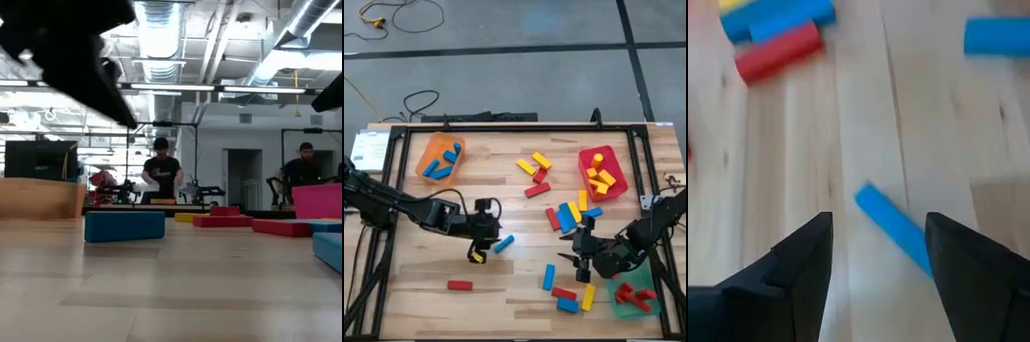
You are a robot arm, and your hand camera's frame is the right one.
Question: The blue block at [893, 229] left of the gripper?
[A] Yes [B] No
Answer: B

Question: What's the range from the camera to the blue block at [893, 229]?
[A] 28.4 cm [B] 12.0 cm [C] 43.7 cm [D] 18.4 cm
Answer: D

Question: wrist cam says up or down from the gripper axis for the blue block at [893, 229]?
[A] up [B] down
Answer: B

